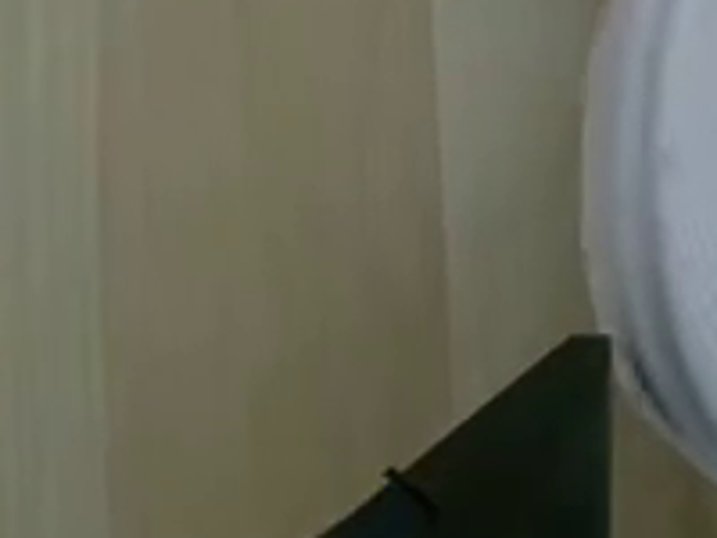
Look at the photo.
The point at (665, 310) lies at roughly 9.9cm from the camera.
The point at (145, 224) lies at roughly 17.1cm from the camera.
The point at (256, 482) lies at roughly 16.8cm from the camera.
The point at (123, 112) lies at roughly 17.2cm from the camera.
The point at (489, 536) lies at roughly 6.9cm from the camera.
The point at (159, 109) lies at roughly 17.2cm from the camera.
